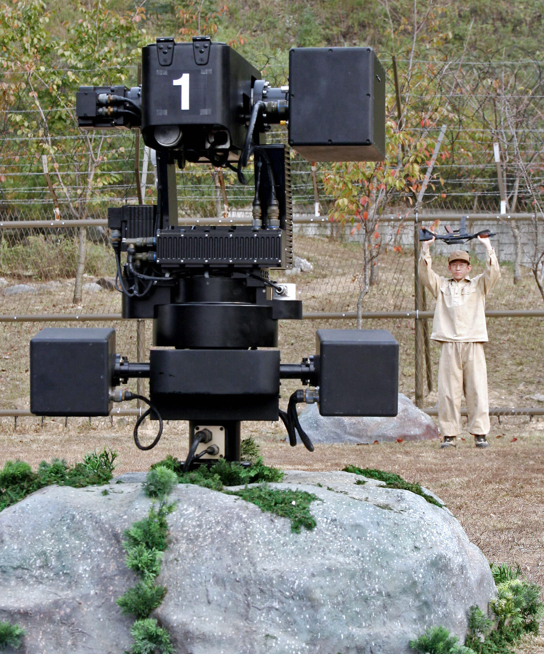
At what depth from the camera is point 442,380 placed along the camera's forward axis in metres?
16.5

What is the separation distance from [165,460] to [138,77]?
960 cm

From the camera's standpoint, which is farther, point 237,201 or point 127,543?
point 237,201

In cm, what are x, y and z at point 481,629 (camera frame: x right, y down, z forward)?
(72, 104, 580)

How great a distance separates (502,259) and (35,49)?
7.47 meters

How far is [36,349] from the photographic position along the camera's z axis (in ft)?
19.8

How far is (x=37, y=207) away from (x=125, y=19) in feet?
13.3

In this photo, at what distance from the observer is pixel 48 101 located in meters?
25.6

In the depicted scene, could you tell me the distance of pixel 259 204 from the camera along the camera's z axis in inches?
263

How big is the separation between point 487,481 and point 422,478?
0.49m

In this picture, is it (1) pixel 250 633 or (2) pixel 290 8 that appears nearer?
(1) pixel 250 633

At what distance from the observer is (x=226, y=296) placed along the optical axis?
6.38 m

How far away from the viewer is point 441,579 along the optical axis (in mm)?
5602

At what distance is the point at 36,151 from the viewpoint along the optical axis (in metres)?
23.3

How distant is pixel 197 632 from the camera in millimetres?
5129

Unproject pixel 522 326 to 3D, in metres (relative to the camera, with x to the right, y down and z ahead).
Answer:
(3.15, -0.01, 21.17)

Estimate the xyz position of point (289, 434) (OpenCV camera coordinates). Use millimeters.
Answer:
(70, 437, 6840)

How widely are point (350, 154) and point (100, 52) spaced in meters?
18.3

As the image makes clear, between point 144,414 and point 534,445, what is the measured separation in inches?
372

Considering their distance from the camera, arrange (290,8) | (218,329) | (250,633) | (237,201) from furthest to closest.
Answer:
(290,8), (237,201), (218,329), (250,633)

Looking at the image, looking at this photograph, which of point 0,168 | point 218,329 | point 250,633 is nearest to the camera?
point 250,633

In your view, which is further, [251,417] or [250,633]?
[251,417]

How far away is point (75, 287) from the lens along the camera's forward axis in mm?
19078
